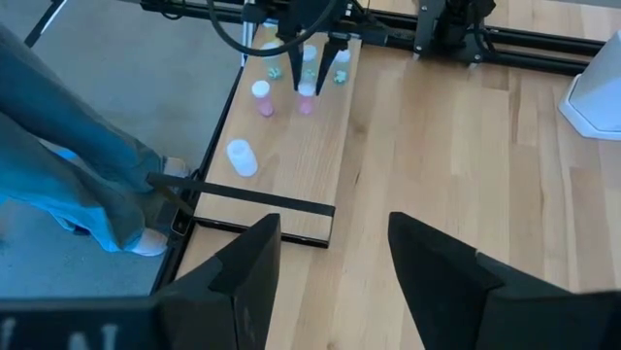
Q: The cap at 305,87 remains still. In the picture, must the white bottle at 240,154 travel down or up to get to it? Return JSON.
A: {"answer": "up"}
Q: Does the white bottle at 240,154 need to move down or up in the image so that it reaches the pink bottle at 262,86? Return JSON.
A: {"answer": "up"}
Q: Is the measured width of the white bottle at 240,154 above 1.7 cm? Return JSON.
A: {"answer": true}
